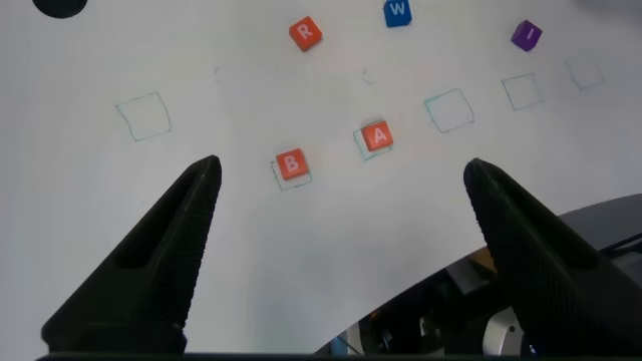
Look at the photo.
How far is the spot at (157, 79) from where the picture was taken? In cm, please. Tell me briefly. Answer: 38.1 centimeters, roughly.
If I'm looking through this camera, how far away is the spot at (80, 26)? In cm, please. Tell me briefly. Answer: Roughly 37.3 centimeters.
Based on this photo, what's the distance between the spot at (80, 26) and the spot at (402, 191)? In cm, please. Tell me briefly. Answer: I get 43.2 centimeters.
Estimate the camera's range to the spot at (26, 299). In cm, please. Tell me briefly. Answer: Roughly 34.4 centimeters.
Based on this photo, what's the distance between the spot at (163, 84) and the spot at (157, 79)? In cm, please. Tell me briefly. Answer: Looks like 0.8 centimeters.
Does the gap between the lens and the spot at (236, 51) exceed 30 centimeters? Return a boolean. Answer: True
